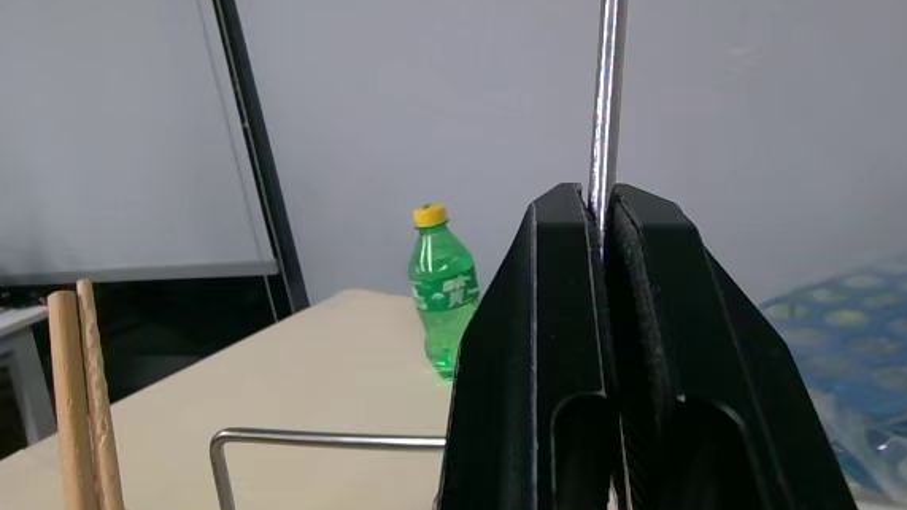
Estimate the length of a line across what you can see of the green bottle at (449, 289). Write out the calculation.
Physical span ≈ 6.0 cm
Opposite edges: (415, 297), (477, 283)
Span in pixels = √((477 − 415)² + (297 − 283)²) = 64 px
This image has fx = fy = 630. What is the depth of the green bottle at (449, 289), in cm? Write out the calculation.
Distance from the camera = focal length × physical span ÷ span in pixels = 630 × 6.0 ÷ 64 = 59.1 cm
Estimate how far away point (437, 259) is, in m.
0.57
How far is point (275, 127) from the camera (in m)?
0.98
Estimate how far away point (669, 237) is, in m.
0.07
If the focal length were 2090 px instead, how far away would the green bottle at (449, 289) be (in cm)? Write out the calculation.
Distance from the camera = focal length × physical span ÷ span in pixels = 2090 × 6.0 ÷ 64 = 195.9 cm
